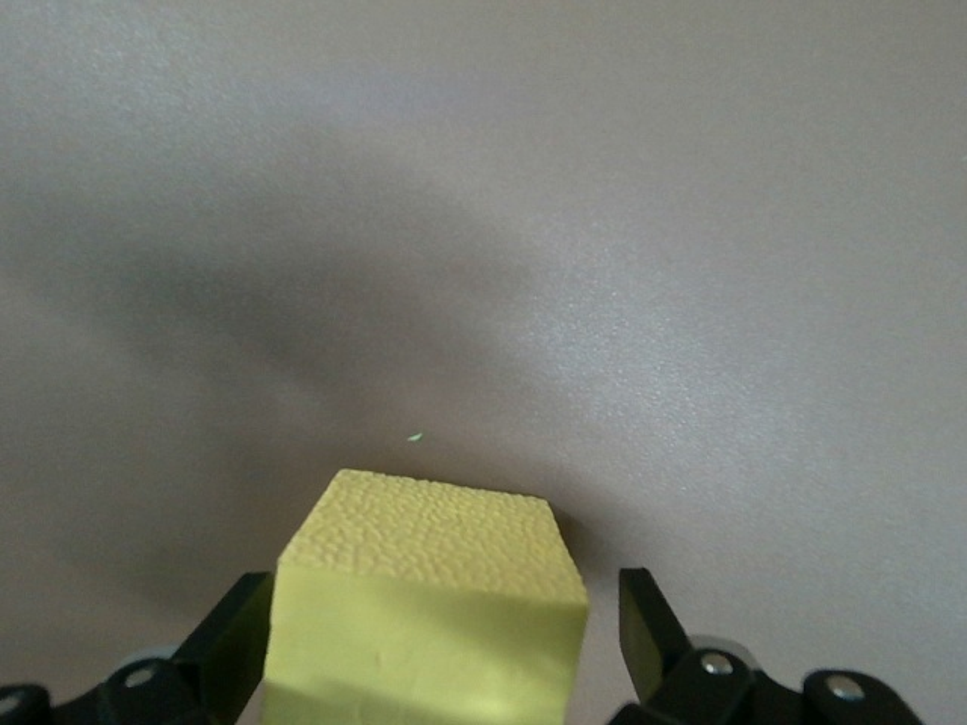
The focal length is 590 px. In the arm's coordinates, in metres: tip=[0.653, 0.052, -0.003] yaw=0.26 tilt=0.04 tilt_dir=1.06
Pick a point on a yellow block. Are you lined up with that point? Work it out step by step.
Yellow block: pixel (431, 600)
Where the gripper would land: (448, 577)
Error right in the picture ~ -0.001 m
Error up in the picture ~ 0.022 m (as if seen from straight overhead; perspective puts the point's pixel below the landing spot)
Picture right, in the arm's axes = (cos(yaw), sin(yaw)) = (cos(0.26), sin(0.26)) = (0.966, 0.257)
Picture up, in the arm's axes = (-sin(yaw), cos(yaw)) = (-0.257, 0.966)
Move = error right * picture right + error up * picture up = -0.001 * (0.966, 0.257) + 0.022 * (-0.257, 0.966) = (-0.007, 0.021) m
New position = tip + move = (0.653, 0.052) + (-0.007, 0.021) = (0.646, 0.073) m
Distance to move = sqrt((-0.007)**2 + 0.021**2) = 0.022 m
Lined up (within 0.02 m)? 0.022 >= 0.02, so no
